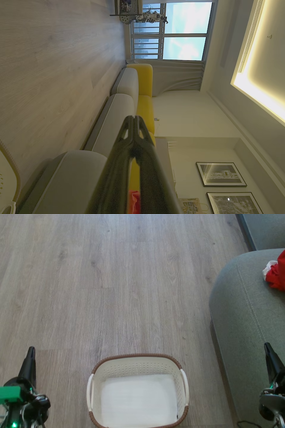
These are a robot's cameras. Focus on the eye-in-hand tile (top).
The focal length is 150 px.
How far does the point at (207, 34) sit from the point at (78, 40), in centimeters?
373
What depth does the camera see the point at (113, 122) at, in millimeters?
1371
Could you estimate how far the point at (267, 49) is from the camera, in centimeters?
261
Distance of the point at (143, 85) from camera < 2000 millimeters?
no
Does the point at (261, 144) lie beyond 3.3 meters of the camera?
no
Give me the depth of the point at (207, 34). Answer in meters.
3.74
